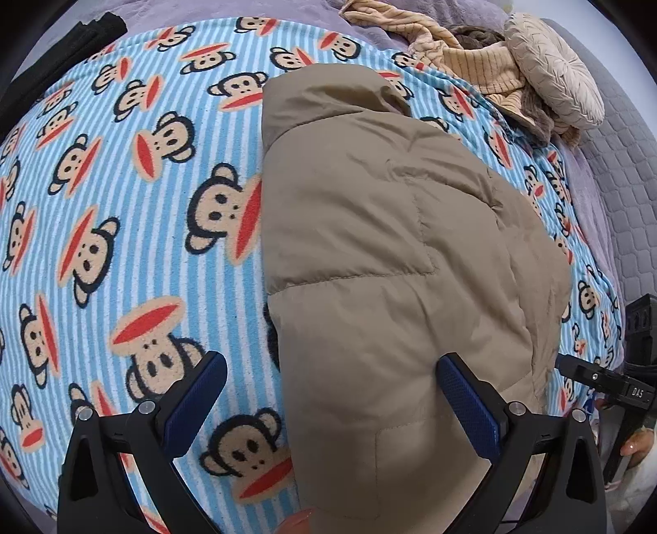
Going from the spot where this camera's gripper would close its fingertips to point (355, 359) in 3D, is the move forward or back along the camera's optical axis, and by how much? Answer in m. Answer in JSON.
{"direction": "back", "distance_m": 0.028}

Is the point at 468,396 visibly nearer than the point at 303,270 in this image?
Yes

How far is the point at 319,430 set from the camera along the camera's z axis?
0.345 feet

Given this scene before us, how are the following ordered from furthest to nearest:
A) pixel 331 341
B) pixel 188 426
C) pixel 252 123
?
pixel 252 123
pixel 331 341
pixel 188 426

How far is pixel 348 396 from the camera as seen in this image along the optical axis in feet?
0.331

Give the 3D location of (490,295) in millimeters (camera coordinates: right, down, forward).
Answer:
(87, 8, 118)

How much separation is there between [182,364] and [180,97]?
282 mm

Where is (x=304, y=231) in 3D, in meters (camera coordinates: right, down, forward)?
(-0.013, -0.024, 0.124)

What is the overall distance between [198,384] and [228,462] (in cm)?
12.4

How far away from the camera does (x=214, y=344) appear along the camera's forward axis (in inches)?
6.60

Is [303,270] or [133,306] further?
[133,306]

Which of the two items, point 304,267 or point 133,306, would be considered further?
point 133,306

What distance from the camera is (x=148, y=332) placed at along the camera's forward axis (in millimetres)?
152

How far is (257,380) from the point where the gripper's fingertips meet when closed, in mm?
78

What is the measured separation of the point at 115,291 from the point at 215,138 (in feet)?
0.544

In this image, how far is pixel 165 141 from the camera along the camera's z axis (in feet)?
0.600

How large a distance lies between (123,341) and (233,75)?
31.3 centimetres

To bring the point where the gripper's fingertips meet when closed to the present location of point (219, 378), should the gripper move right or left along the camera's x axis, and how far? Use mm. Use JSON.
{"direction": "left", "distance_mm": 50}

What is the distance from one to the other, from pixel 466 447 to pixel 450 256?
0.103m

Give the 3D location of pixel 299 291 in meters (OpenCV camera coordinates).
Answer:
(-0.014, 0.005, 0.118)

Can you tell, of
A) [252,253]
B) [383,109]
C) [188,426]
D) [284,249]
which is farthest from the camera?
[252,253]

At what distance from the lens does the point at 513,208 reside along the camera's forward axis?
0.467 feet

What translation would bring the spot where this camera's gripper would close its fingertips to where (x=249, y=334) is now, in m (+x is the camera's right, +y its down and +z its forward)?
(-0.059, 0.005, 0.047)

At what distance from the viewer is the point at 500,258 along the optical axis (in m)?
0.124

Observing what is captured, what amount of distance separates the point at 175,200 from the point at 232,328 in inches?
4.66

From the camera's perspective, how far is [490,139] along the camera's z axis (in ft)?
1.062

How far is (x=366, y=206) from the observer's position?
11.8 centimetres
